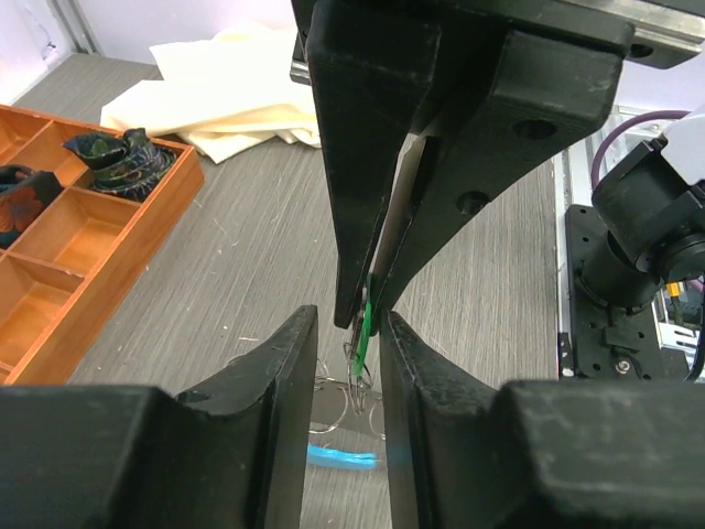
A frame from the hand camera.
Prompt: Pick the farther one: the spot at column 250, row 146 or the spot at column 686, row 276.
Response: I'd go with the spot at column 250, row 146.

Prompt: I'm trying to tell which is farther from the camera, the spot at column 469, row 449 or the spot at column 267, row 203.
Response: The spot at column 267, row 203 is further away.

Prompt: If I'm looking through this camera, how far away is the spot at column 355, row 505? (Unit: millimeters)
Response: The depth is 306 millimeters.

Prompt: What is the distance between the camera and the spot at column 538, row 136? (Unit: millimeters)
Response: Looks like 82 millimeters.

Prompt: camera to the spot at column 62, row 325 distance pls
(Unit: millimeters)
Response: Somewhere near 336 millimeters.

